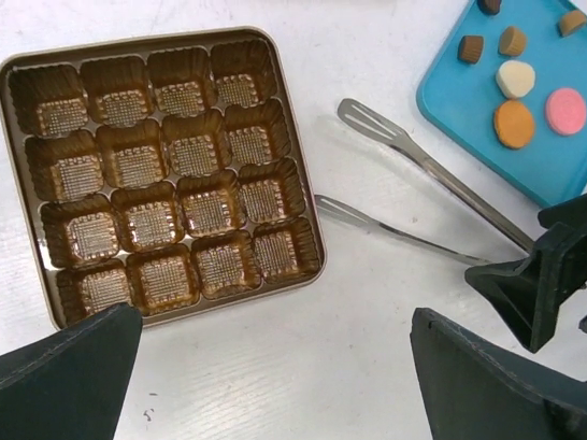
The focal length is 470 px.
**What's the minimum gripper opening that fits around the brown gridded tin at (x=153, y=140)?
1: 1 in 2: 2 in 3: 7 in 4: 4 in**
3

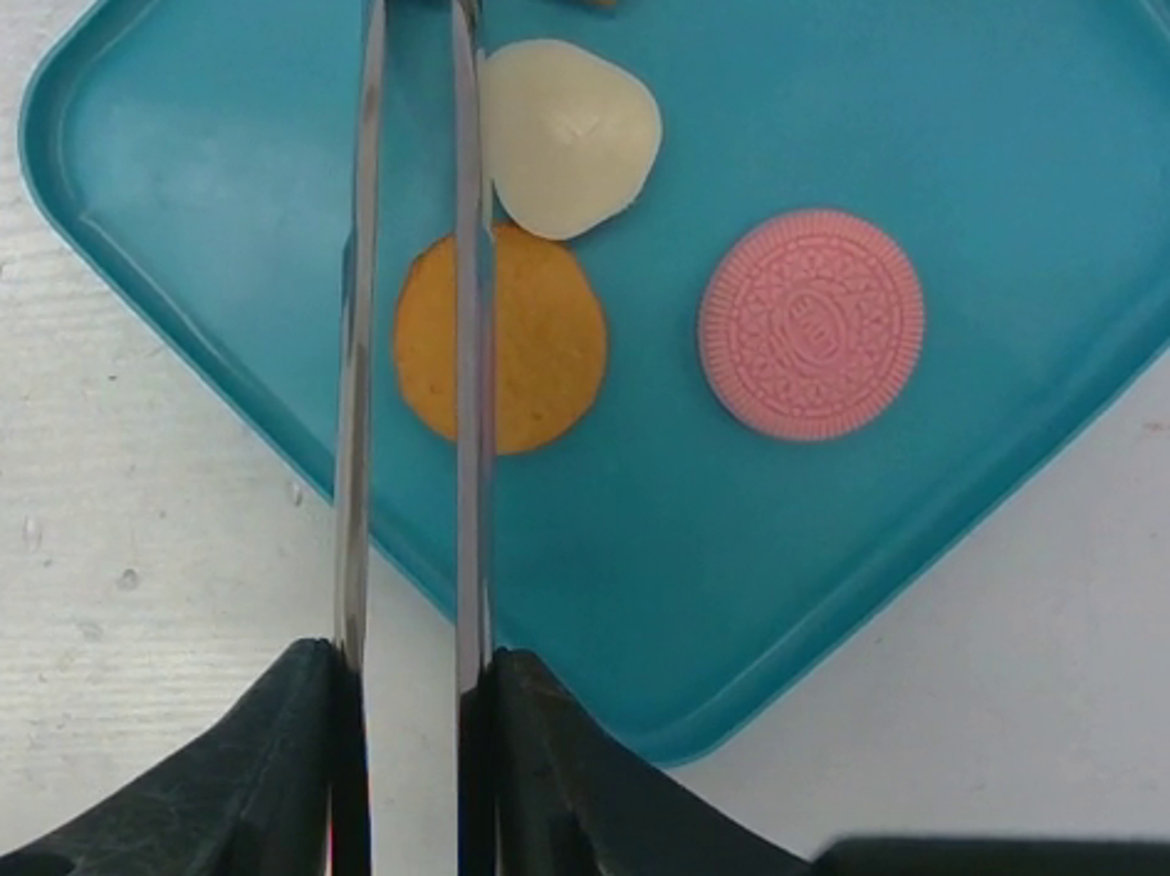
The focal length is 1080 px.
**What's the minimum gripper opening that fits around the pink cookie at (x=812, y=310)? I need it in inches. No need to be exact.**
2 in.

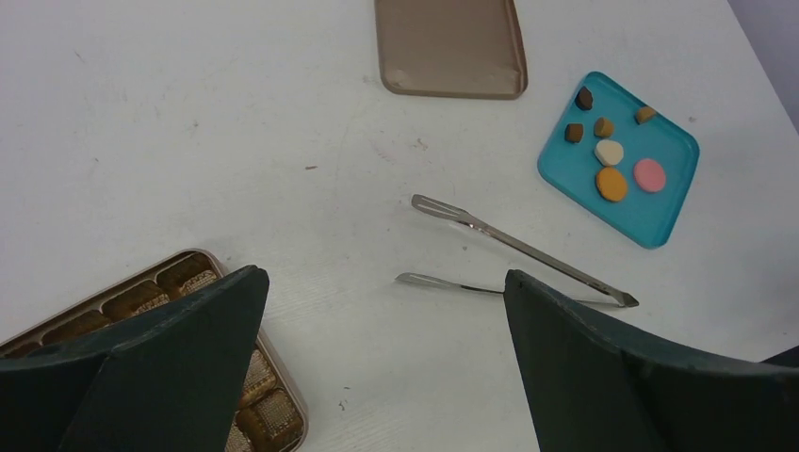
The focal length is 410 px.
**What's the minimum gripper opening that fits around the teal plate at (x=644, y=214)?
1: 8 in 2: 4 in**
1

